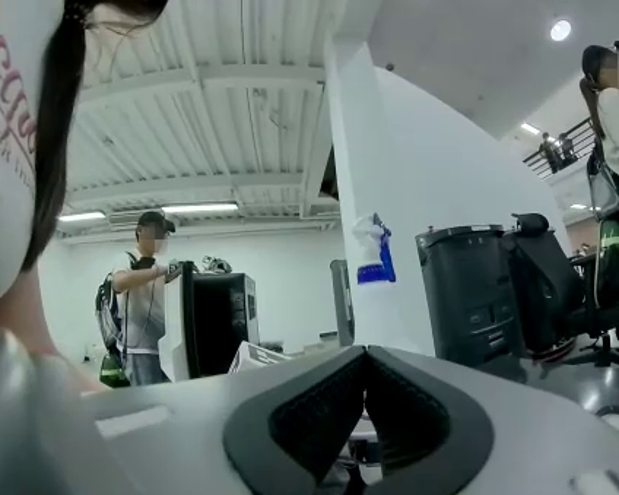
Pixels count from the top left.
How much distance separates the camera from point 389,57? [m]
Around 3.68 meters.
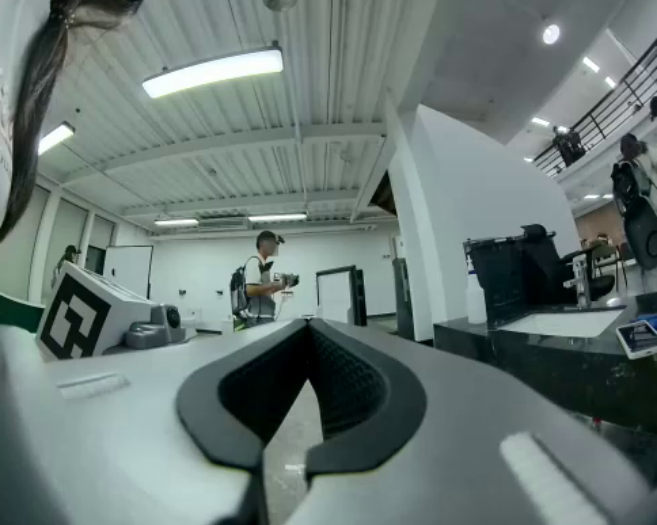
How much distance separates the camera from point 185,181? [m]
Around 2.74 meters.
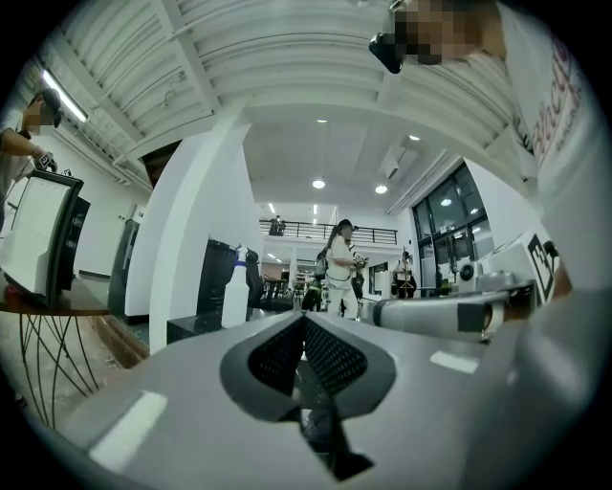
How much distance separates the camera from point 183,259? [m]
Around 0.69 meters.
